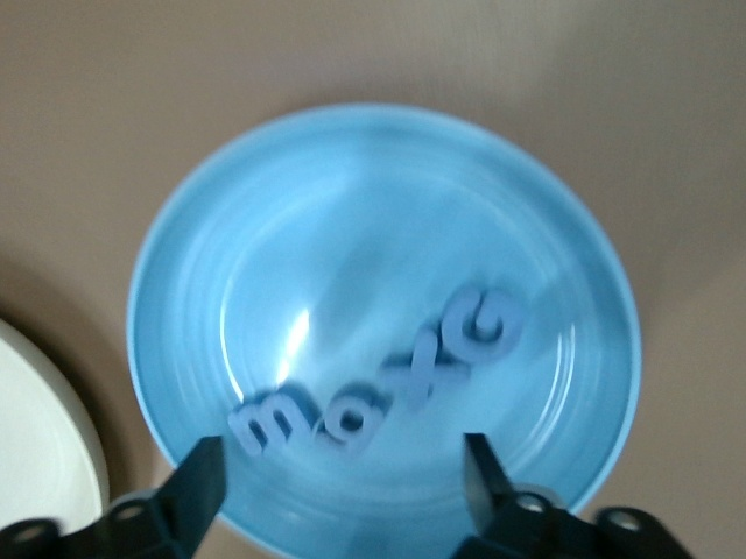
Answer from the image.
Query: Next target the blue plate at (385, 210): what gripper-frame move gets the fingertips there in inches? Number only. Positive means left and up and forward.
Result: [-0.6, +3.4, +0.9]
